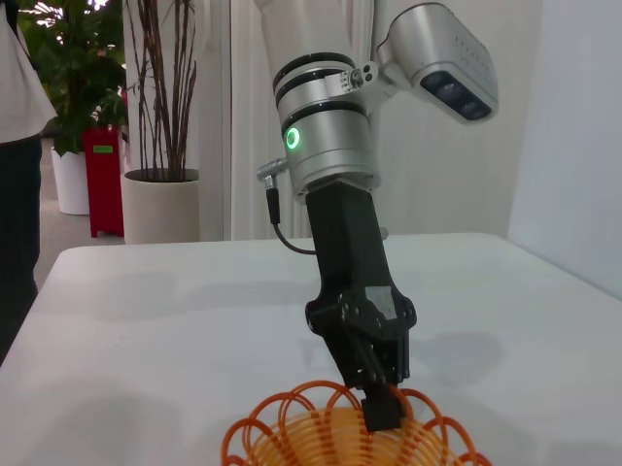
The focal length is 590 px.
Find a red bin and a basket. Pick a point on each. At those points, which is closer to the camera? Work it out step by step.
Red bin: at (105, 180), depth ≈ 290.6 cm
Basket: at (321, 437), depth ≈ 34.8 cm
Comparison: 34.8 < 290.6
Closer: basket
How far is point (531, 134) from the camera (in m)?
0.800
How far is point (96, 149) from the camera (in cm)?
285.8
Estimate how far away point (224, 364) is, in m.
0.470
